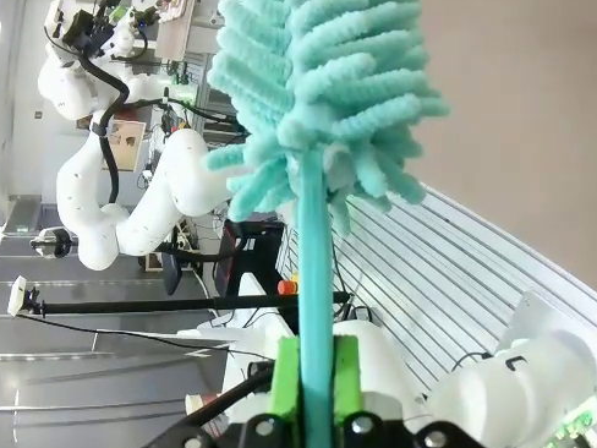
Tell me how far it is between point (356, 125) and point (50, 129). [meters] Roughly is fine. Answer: Best guess: 6.7 m.
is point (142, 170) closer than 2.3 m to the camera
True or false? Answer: False.
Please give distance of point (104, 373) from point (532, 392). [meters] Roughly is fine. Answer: ~3.8 m
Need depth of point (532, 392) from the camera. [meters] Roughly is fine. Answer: It's roughly 0.4 m from the lens.
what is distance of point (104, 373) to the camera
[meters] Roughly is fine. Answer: I'd say 3.4 m.
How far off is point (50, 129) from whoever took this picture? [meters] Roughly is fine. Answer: Around 5.6 m.
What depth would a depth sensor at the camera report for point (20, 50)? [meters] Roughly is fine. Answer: Depth: 4.8 m.
